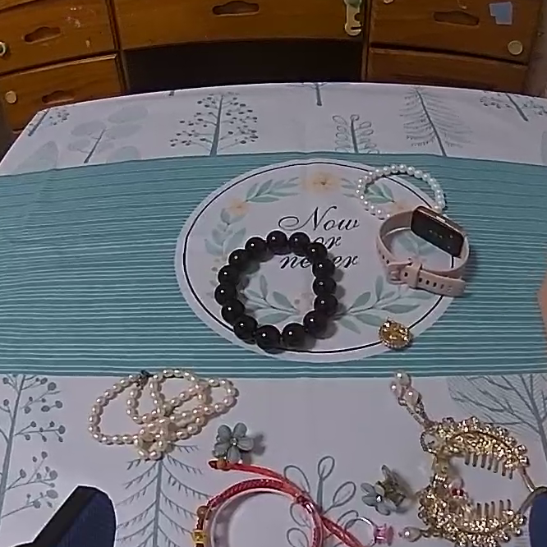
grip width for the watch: 6.8 cm
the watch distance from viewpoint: 35.1 cm
